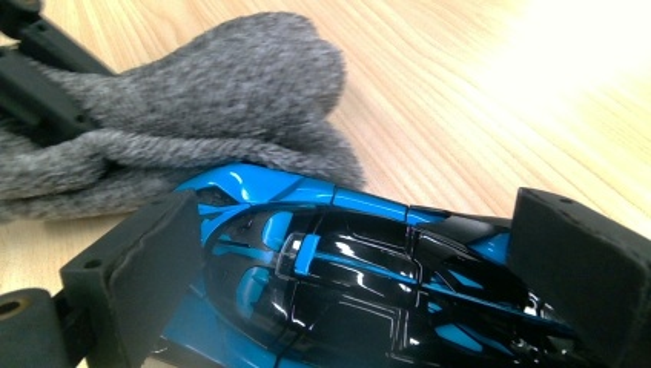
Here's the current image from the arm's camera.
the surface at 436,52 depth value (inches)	7.7
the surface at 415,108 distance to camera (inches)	6.6
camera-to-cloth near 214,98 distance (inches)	4.5
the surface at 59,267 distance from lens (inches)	4.7
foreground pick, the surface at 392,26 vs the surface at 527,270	surface at 527,270
